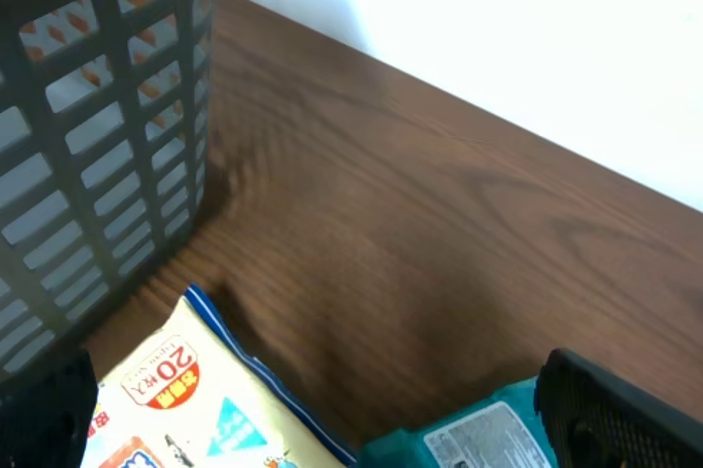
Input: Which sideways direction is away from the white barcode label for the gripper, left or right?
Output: left
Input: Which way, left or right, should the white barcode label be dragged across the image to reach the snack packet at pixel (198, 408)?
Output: left
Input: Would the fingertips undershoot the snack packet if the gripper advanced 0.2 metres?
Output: no
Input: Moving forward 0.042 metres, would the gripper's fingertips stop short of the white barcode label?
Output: yes
